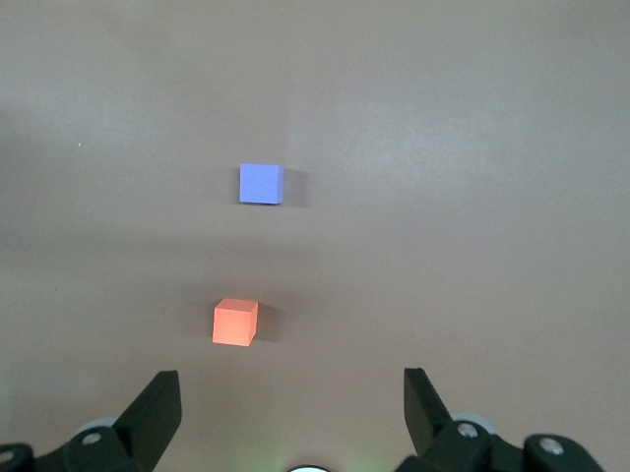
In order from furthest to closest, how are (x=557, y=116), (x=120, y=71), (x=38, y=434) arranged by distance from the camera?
(x=38, y=434), (x=120, y=71), (x=557, y=116)

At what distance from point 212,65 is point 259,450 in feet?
2.329

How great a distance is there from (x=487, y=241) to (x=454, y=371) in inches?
9.43

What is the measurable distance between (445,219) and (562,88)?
274mm

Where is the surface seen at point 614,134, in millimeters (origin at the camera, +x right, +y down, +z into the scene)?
(476, -166, 604)

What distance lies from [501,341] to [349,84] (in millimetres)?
514

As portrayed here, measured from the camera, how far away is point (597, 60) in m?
0.592

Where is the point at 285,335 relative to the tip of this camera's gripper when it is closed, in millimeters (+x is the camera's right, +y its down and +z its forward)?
(-46, 119, 528)

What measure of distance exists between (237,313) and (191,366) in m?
0.178

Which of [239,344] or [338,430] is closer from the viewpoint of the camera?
[239,344]

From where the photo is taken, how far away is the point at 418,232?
2.129 feet

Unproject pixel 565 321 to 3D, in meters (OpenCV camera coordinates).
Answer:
(0.428, 0.144, 0.651)

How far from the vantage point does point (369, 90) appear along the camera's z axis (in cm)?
62.3

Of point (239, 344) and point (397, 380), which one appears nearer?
point (239, 344)

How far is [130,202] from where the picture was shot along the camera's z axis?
680 mm

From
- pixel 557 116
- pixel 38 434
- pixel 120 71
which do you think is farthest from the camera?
pixel 38 434

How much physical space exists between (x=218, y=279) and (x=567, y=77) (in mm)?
670

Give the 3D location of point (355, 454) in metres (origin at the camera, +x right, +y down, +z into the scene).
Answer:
(0.072, 0.411, 0.714)

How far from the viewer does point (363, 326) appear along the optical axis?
2.228 feet

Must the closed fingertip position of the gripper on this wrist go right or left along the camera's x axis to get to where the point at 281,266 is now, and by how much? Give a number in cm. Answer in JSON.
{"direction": "left", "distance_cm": 5.4}

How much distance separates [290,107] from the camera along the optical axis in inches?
25.05

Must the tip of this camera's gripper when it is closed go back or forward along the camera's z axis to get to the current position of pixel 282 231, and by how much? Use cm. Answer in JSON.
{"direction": "forward", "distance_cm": 50.2}

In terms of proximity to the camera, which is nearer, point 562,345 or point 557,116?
point 557,116

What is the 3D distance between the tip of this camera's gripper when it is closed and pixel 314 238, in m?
0.503

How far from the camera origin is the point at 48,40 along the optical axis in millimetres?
651

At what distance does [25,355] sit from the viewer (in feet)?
2.418

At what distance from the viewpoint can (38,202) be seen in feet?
2.271
